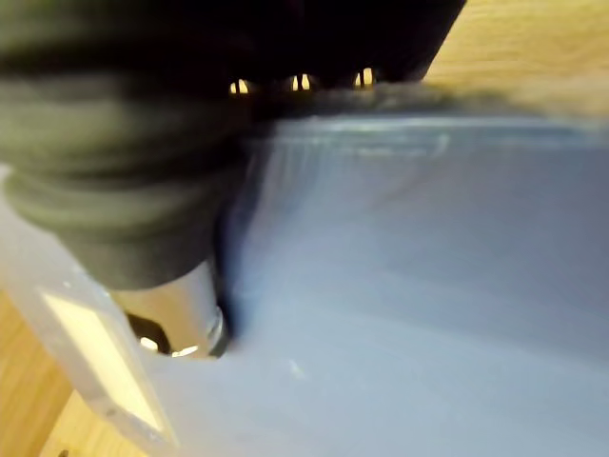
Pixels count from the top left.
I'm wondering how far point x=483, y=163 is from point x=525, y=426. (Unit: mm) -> Taking depth into account, point x=525, y=426 and point x=483, y=163 are 73mm apart.
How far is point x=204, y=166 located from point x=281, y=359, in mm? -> The actual distance between point x=204, y=166 and point x=281, y=359 is close to 71mm.
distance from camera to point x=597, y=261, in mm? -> Point x=597, y=261 is at a depth of 54mm.
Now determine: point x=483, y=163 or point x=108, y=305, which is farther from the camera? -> Of point x=483, y=163 and point x=108, y=305, the camera is farther from point x=108, y=305.
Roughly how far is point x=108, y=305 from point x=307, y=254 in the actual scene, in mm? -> Point x=307, y=254 lies at a distance from point x=108, y=305 of about 116mm.
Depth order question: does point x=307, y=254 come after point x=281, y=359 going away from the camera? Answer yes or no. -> no
